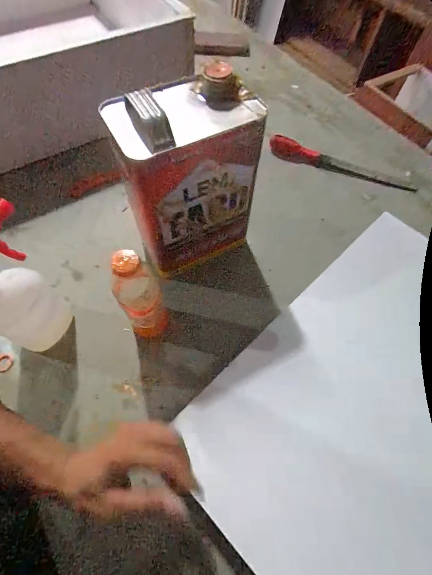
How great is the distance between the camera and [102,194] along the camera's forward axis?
0.607 metres

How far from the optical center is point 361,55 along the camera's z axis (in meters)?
2.100

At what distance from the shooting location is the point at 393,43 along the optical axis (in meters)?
1.870

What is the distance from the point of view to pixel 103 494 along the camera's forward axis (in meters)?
0.279

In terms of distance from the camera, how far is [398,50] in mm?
1851

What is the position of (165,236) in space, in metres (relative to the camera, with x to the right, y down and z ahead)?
(-0.070, -0.071, 0.428)

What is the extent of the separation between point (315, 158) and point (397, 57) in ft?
6.310

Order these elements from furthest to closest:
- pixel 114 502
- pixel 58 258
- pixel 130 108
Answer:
pixel 58 258, pixel 130 108, pixel 114 502

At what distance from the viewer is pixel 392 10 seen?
65.43 inches

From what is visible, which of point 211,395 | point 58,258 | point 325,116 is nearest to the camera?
point 211,395

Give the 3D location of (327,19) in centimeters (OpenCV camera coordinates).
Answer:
(72.4, -174.2, 201.7)

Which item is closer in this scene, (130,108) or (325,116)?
(130,108)

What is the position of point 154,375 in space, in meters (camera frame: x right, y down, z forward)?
(-0.089, 0.127, 0.450)

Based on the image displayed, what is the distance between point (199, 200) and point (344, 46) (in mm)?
2511

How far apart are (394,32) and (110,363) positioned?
238.1 centimetres

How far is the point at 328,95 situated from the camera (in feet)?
2.509

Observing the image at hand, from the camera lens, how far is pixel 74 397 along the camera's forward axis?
43.3cm

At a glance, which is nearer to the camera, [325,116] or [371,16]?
[325,116]

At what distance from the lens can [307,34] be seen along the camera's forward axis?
7.392ft

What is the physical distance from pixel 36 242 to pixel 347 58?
8.589 feet

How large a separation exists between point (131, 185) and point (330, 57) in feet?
8.743

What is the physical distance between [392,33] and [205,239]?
7.164ft

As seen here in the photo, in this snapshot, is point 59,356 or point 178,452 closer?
point 178,452
